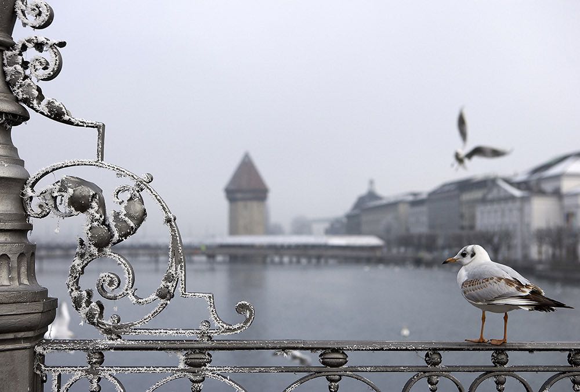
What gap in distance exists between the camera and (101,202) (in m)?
2.01

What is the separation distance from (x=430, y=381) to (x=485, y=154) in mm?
6342

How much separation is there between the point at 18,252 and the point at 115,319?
1.21ft

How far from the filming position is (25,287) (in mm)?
1889

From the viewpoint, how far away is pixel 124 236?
6.64ft

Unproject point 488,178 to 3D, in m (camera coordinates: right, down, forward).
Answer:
(23.32, -2.05, 73.31)

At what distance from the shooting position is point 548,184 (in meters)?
61.2

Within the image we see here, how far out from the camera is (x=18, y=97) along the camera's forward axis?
2.02 meters

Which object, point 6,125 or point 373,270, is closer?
point 6,125

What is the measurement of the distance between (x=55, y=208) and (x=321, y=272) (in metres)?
66.7

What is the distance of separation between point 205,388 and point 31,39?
592 inches

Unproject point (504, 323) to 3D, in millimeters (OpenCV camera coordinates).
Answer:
(728, 430, 2109)

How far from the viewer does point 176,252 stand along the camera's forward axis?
80.4 inches

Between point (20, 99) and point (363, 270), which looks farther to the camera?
point (363, 270)

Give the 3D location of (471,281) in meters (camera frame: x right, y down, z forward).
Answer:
(0.66, 0.31, 2.27)

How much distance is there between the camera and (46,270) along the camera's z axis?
60.8 meters

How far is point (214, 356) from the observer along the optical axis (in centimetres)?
1867

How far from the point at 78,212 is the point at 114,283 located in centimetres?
26

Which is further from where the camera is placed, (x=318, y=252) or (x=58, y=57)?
(x=318, y=252)

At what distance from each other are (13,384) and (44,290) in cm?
30

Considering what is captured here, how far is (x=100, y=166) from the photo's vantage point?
204 cm
